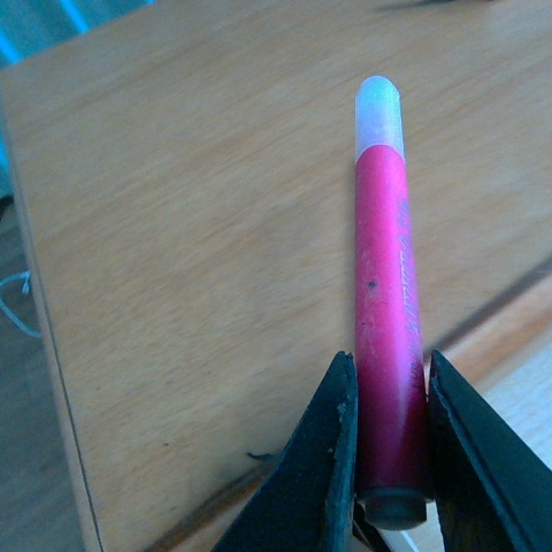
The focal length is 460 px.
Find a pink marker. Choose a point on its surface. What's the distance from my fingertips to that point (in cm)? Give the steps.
Where the fingertips would meet: at (385, 365), depth ≈ 10.2 cm
Pink marker: at (393, 476), depth ≈ 8.1 cm
Ahead = object depth - fingertip depth = 8.1 - 10.2 = -2.1 cm
Right of the fingertips ≈ -0.1 cm
Down from the fingertips ≈ 1.6 cm
Straight-line distance = √(ahead² + right² + down²) = √((-2.1)² + (-0.1)² + 1.6²) = 2.6 cm
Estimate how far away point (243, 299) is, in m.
0.17
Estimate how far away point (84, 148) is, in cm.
26.4
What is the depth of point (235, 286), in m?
0.17
